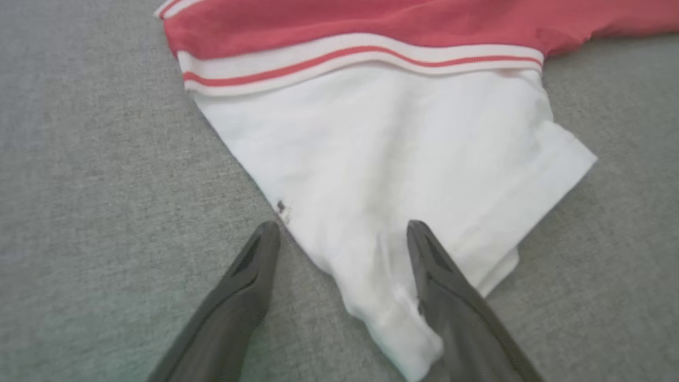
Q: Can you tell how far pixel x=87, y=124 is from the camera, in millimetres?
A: 114 mm
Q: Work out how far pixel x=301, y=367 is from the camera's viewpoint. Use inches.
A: 3.2 in
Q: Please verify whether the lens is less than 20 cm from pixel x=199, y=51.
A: Yes
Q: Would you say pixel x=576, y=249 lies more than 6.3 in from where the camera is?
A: No
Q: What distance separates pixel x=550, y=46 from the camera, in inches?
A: 6.4 in
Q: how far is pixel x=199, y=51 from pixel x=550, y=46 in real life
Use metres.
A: 0.167 m
